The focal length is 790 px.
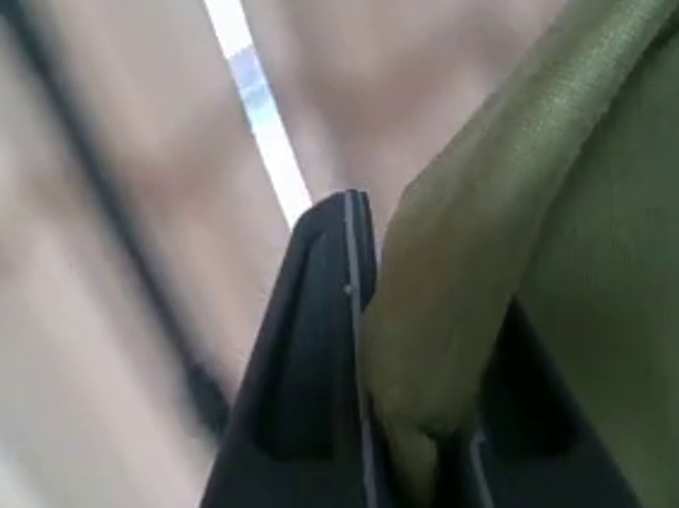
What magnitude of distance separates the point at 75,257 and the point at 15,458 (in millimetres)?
250

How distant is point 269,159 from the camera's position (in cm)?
65.8

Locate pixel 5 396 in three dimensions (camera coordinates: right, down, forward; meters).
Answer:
(-0.325, 0.139, 0.745)

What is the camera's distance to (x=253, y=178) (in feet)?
2.178

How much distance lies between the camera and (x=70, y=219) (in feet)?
2.182

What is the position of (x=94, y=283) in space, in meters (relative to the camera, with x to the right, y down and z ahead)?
(-0.222, 0.027, 0.699)

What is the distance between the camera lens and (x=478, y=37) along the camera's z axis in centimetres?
63.1

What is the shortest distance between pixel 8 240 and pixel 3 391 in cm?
17.4

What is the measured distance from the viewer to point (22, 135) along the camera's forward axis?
2.028 feet

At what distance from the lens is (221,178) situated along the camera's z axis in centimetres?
66.1

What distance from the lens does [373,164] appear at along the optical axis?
0.680 metres

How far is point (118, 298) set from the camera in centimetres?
71.2

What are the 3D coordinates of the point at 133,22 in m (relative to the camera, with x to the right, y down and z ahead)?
(-0.155, -0.174, 0.579)

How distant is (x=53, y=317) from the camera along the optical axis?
70.2 cm
